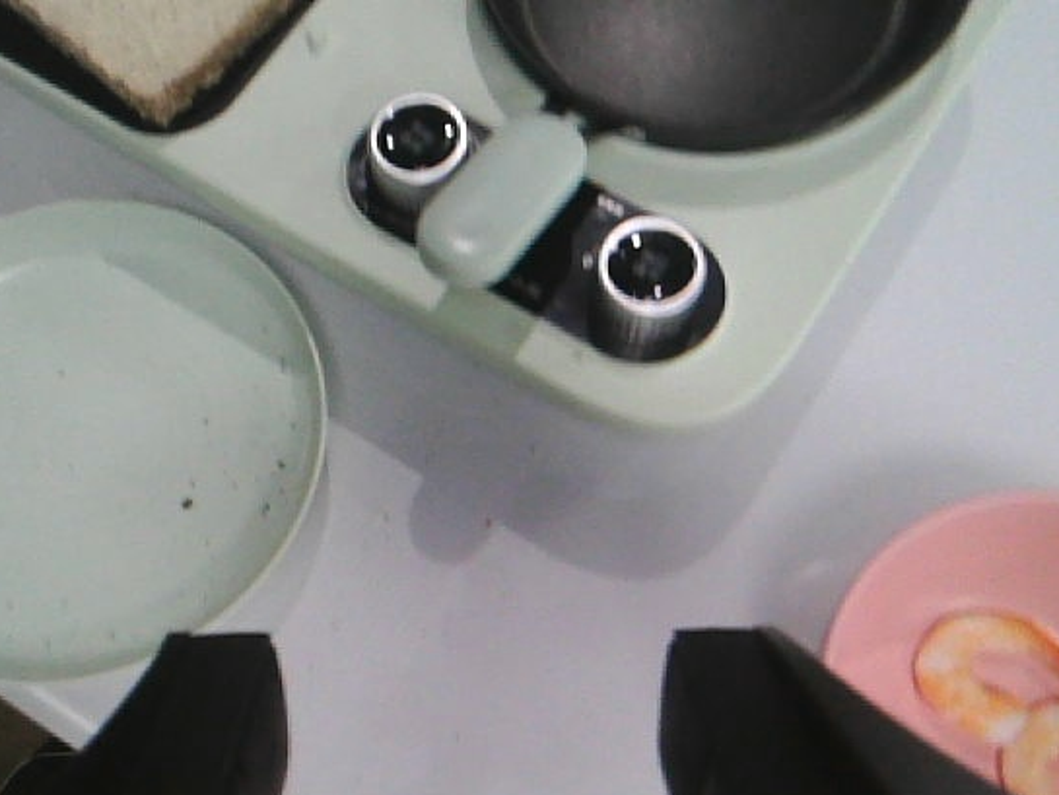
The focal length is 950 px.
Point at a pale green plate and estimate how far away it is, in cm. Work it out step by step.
Position in the image: (82, 409)
Endpoints: (80, 203), (80, 673)
Apparent size = 673 − 203 = 470 px
True size ≈ 17.6 cm
Distance from the camera = focal length × true size / apparent size = 950 × 17.6 / 470 = 35.6 cm
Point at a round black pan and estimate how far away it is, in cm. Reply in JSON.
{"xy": [714, 76], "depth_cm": 32.8}
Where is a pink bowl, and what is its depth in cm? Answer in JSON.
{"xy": [997, 553], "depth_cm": 30.3}
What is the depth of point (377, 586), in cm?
34.5
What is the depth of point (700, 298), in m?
0.30
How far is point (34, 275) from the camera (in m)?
0.38
